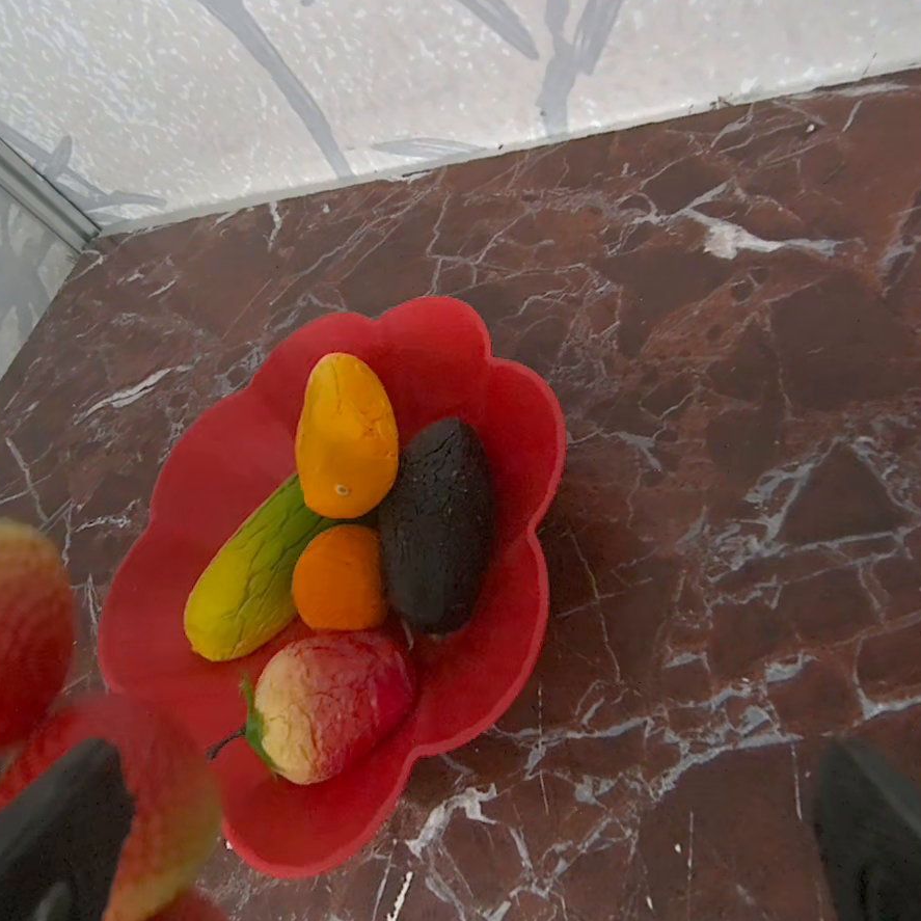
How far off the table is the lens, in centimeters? It's 29.1 cm up.
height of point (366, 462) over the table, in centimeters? It's 7.2 cm up.
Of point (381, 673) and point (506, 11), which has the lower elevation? Point (381, 673) is lower.
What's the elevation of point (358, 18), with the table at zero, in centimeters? Its height is 9.9 cm.
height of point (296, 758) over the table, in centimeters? It's 4.6 cm up.
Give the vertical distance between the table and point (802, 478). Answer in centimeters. It's 0.0 cm up.
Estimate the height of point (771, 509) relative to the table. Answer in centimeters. Its height is 0.0 cm.
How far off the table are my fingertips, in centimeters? I'd estimate 19.7 cm.
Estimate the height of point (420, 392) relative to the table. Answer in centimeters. It's 2.7 cm up.
